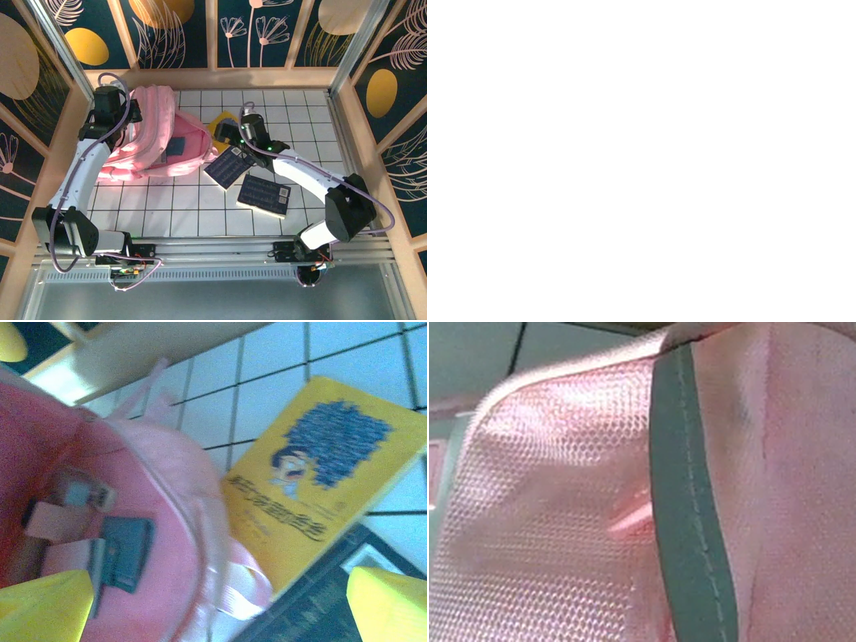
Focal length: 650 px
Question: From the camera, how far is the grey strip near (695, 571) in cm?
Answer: 9.9

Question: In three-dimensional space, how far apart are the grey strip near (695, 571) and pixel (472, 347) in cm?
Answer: 40.8

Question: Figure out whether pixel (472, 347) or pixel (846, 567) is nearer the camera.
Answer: pixel (846, 567)

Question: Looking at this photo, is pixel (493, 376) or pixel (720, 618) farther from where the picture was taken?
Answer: pixel (493, 376)

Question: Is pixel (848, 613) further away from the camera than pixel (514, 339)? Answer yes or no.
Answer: no

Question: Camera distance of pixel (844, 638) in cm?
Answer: 13.5

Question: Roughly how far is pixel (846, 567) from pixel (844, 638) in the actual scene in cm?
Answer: 1.6

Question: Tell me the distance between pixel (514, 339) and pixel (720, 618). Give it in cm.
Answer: 41.8

